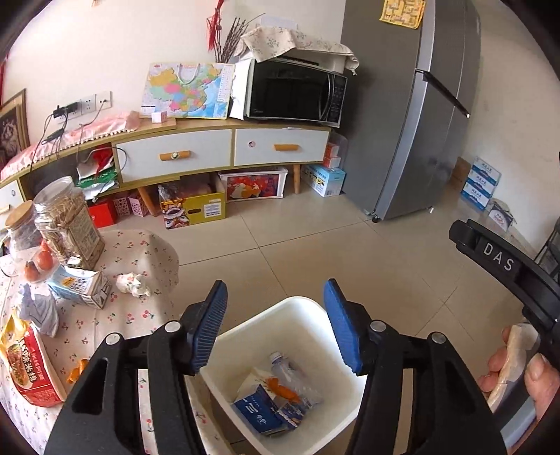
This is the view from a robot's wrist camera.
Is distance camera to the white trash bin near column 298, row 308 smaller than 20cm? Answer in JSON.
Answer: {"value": false}
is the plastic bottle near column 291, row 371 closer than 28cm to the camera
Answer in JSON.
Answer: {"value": false}
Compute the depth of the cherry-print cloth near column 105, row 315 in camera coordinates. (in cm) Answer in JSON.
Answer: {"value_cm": 22.0}
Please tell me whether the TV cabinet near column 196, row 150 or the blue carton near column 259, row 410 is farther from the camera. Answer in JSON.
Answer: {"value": "TV cabinet"}
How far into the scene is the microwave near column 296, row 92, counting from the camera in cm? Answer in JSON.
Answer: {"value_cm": 75.0}
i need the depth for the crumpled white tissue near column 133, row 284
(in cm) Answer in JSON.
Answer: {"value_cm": 25.2}
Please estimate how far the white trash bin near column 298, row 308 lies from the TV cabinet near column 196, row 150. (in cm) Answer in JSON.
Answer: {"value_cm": 71.2}
